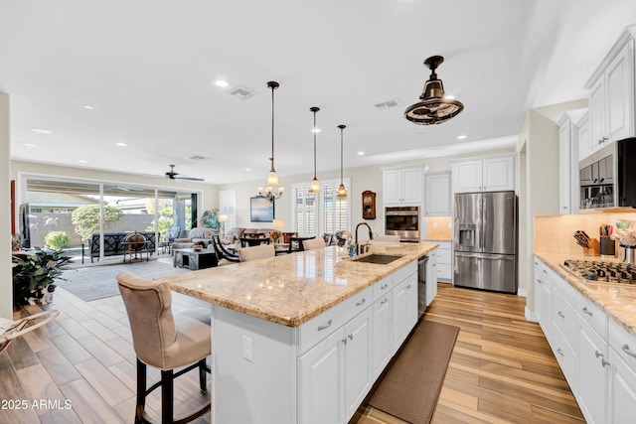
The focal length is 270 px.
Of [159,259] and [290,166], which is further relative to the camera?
[159,259]

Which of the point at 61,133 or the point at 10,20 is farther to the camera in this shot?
the point at 61,133

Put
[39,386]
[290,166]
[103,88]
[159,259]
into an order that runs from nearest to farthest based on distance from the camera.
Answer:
1. [39,386]
2. [103,88]
3. [290,166]
4. [159,259]

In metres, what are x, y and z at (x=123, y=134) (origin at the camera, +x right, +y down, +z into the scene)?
(-3.16, -1.26, 4.43)

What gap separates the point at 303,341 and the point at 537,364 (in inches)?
99.9

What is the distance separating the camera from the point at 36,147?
5.21 m

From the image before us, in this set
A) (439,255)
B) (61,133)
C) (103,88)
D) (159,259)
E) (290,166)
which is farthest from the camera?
(159,259)

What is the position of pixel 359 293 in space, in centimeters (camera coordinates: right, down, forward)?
(28, 54, 182)

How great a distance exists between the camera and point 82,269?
702 centimetres

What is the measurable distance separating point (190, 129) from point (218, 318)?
139 inches

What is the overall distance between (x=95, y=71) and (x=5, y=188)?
70.3 inches

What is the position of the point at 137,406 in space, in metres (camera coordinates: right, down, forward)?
(-1.16, 1.25, 1.75)

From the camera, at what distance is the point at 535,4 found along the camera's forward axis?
5.66 feet

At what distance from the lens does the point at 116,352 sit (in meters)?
2.76

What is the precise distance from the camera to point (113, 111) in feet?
11.4

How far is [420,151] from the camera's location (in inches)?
222

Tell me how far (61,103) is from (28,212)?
552 centimetres

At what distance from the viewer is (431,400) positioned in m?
2.06

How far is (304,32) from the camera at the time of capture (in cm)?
200

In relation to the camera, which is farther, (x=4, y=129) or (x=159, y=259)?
(x=159, y=259)

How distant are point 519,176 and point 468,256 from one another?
64.0 inches

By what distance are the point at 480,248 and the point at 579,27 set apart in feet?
12.3

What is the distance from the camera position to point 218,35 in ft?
6.65
